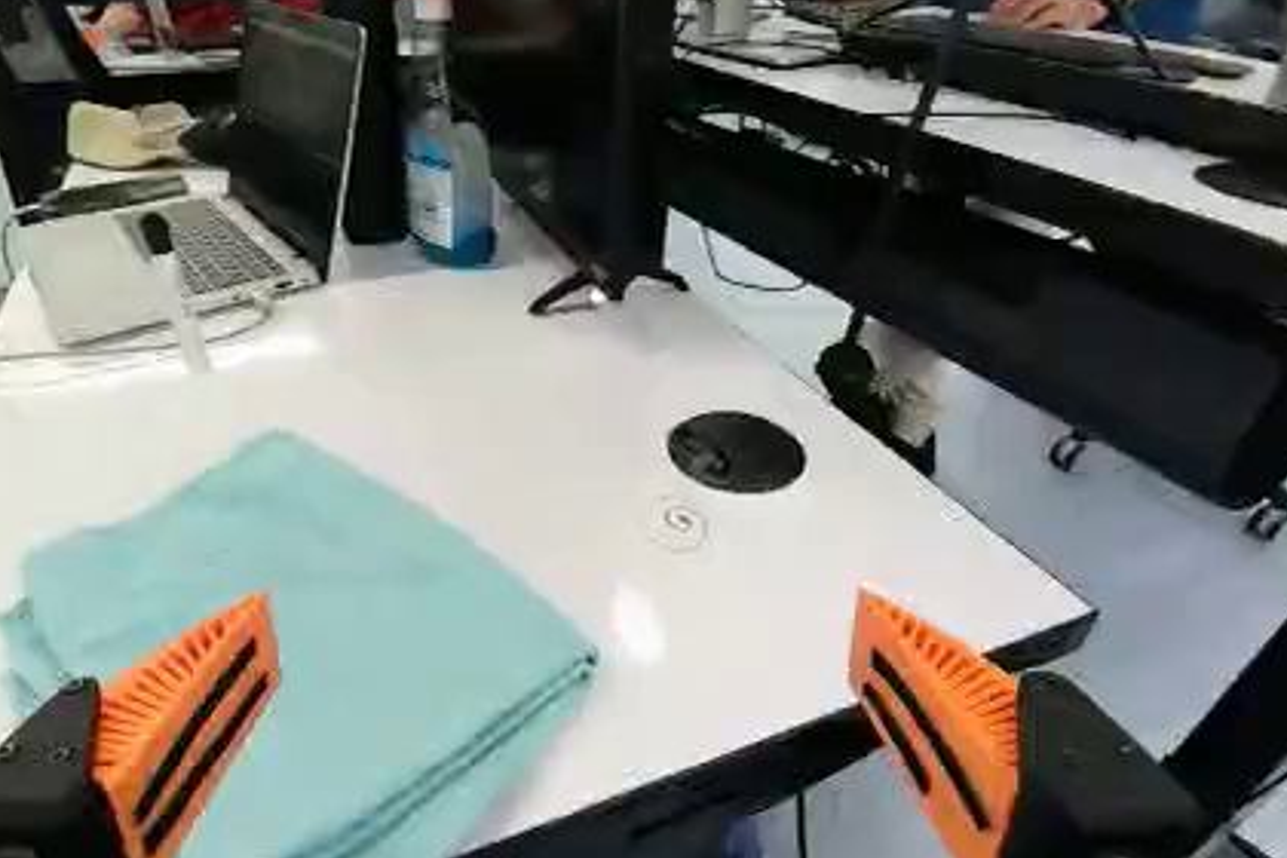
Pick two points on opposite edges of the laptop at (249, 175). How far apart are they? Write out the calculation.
Real size ~ 33.3 cm
Edges: (70, 341), (361, 73)
Size in the image = sqrt((361 - 70)**2 + (341 - 73)**2) = 396 px
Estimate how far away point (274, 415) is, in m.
0.520
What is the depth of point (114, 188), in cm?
90.2
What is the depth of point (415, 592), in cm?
37.5
